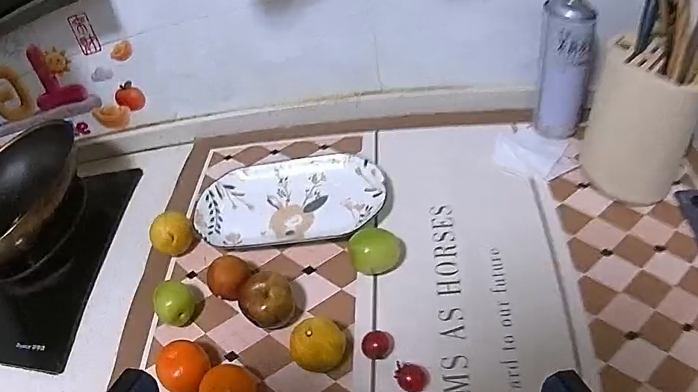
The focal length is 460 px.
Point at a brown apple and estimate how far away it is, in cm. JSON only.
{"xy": [267, 299], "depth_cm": 50.0}
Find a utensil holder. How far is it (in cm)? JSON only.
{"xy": [643, 123], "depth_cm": 47.2}
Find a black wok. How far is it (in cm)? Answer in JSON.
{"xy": [16, 190], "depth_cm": 68.8}
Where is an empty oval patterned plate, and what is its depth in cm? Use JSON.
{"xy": [292, 210], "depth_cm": 64.3}
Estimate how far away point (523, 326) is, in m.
0.488
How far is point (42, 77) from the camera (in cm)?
68.7
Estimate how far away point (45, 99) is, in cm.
72.8
